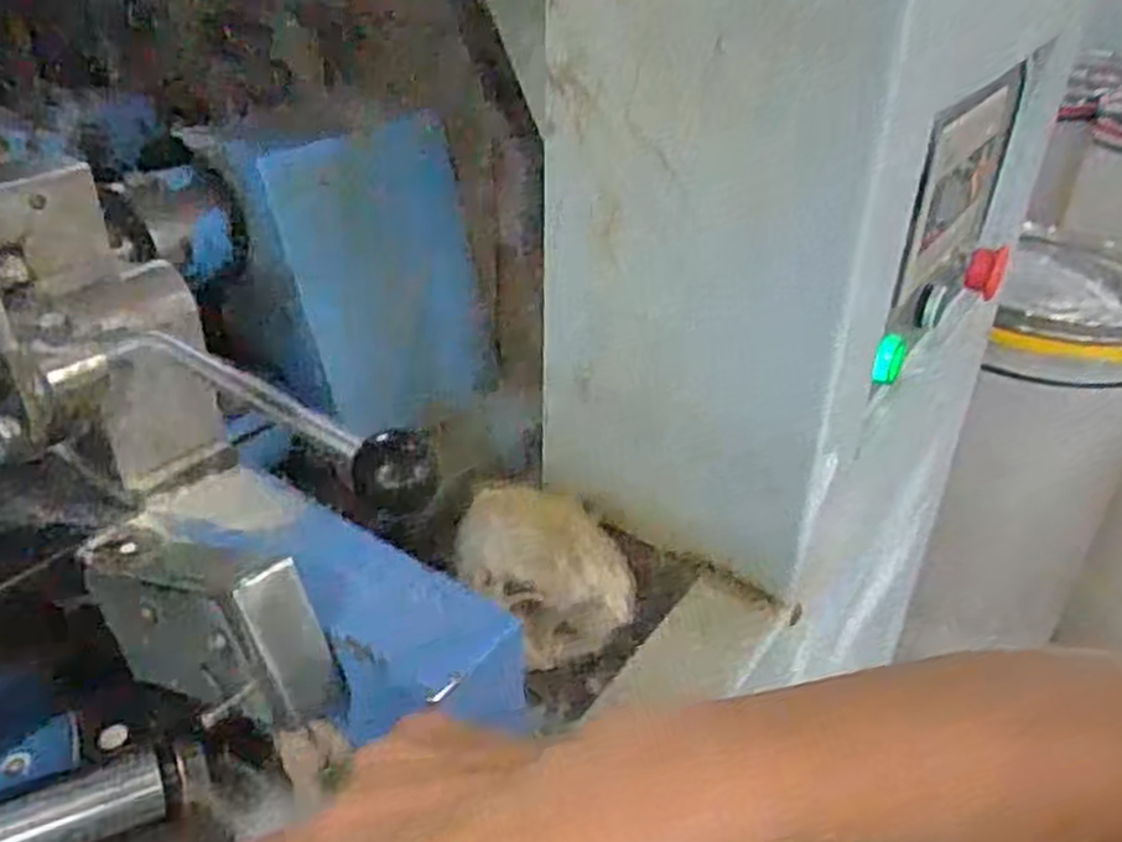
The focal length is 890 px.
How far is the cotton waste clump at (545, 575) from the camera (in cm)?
45.1
